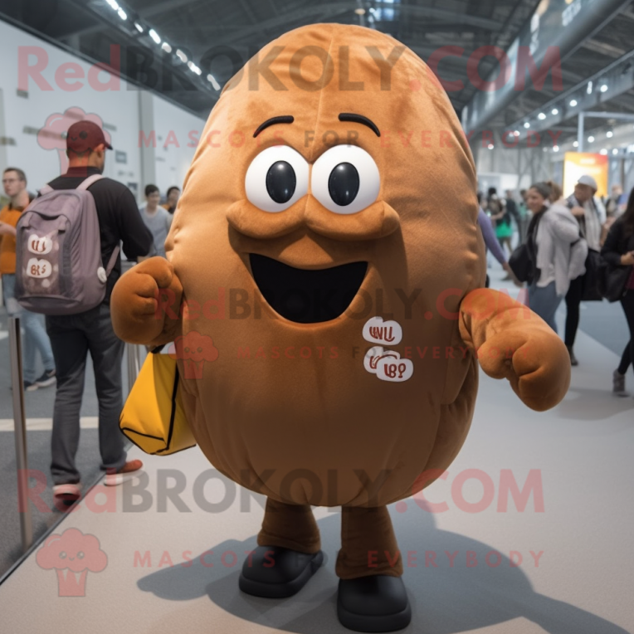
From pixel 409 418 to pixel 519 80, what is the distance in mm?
9594

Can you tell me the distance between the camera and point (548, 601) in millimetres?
2145

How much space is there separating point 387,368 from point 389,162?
457 mm

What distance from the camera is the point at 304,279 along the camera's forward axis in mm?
1574

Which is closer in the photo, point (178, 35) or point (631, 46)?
point (178, 35)

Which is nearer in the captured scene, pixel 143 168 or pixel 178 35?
pixel 178 35

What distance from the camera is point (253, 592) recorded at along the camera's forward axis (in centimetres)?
215

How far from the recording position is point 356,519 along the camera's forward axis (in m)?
2.05

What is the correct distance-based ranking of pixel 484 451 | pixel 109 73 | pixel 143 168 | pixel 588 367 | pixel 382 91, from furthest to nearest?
pixel 143 168 → pixel 109 73 → pixel 588 367 → pixel 484 451 → pixel 382 91

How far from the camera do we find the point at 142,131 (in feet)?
28.5

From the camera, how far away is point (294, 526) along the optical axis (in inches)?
86.9

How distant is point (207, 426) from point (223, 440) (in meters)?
0.06

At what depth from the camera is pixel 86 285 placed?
263 cm

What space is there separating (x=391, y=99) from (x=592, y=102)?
10.5 m

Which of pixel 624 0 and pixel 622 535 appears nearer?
pixel 622 535

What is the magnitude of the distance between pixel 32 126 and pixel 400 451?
6.87 metres

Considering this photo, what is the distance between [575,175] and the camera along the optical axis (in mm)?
10640

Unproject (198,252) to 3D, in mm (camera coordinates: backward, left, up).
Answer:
(-1676, 276, 150)

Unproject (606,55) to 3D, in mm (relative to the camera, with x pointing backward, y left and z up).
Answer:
(-8934, -3594, 3253)

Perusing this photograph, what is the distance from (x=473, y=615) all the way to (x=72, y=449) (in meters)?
1.64

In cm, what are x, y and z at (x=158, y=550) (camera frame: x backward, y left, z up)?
(-245, 54, -80)

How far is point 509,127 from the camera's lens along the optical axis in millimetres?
14308

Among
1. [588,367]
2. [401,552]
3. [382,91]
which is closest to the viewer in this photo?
[382,91]
